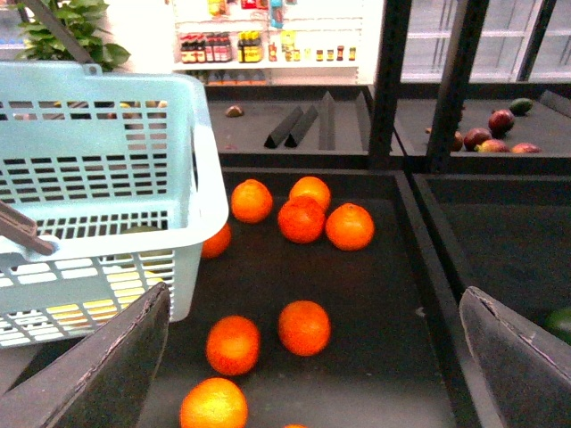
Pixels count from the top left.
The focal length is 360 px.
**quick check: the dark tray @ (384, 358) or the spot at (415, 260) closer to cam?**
The dark tray @ (384, 358)

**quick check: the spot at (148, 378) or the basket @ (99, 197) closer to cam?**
The spot at (148, 378)

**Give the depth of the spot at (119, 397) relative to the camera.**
7.5 cm

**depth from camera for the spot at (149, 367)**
8.8 cm

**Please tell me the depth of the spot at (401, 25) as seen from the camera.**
68.9 cm

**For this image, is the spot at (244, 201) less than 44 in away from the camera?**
Yes

